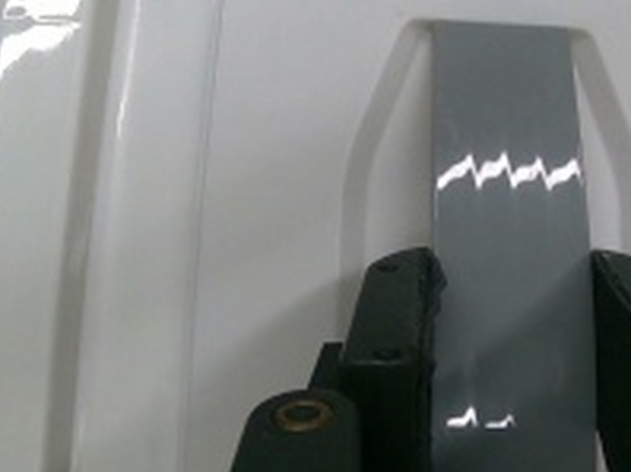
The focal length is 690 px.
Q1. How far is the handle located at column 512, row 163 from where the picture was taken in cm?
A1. 10.1

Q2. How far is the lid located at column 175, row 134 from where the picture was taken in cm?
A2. 11.9

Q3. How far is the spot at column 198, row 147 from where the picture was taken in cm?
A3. 11.9

